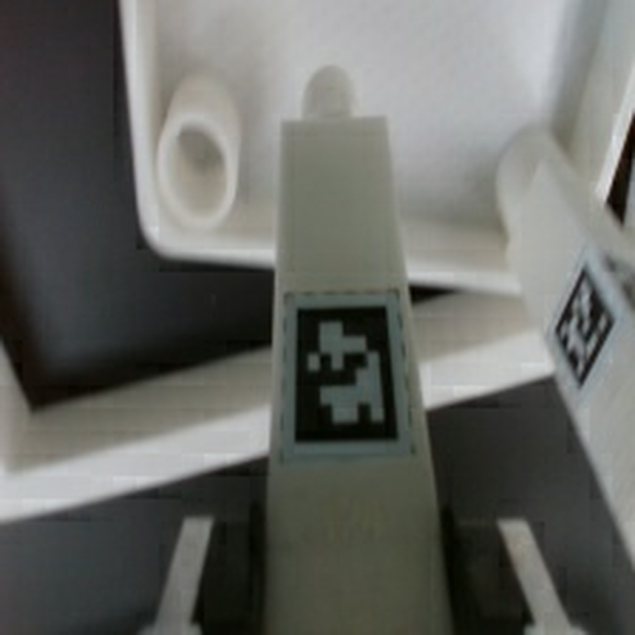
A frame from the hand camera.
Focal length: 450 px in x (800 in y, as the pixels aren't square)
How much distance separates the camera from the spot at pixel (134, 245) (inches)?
9.3 inches
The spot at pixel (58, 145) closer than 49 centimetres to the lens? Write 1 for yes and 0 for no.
1
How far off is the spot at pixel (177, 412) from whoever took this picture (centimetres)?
25.4 centimetres
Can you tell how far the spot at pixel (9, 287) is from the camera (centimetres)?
23.9 centimetres
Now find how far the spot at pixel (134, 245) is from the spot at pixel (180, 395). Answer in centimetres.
5.5 centimetres
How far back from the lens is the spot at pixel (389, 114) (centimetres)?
22.0 centimetres
